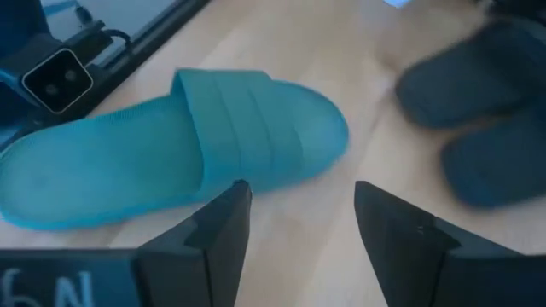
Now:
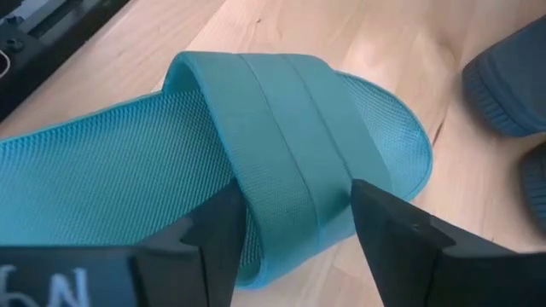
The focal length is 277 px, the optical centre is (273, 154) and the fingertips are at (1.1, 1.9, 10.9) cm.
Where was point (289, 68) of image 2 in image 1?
[243, 77]
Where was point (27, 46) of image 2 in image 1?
[102, 75]
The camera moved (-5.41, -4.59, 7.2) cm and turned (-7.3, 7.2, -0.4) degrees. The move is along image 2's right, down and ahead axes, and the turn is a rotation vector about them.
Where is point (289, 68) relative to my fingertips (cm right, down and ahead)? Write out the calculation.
Match in image 1: (243, 77)
Lens distortion: small
Corrected for the turn = (243, 77) rotated by (7.3, -7.2, 0.4) degrees = (206, 35)
Parallax in x = 206 - 289 = -83 px
Pixels from centre = 206 - 273 = -67 px
Depth = (focal length * move right - pixels from centre * move ahead) / parallax = (277 * (-5.41) - (-67) * 7.2) / (-83) = (-1498.57 - (-482.4)) / (-83) = -1016.17 / (-83) = 12.2 cm
Right of the camera = (x - centre x) * depth / focal length = (289 - 273) * 12.2 / 277 = 0.7 cm
Down from the camera = (y - centre y) * depth / focal length = (68 - 154) * 12.2 / 277 = -3.8 cm
From the fingertips = (right, down, depth) - fingertips = (0.7, -3.8, 12.2) - (1.1, 1.9, 10.9) = (-0.4, -5.7, 1.3) cm
Would the fingertips close on that exact spot? no
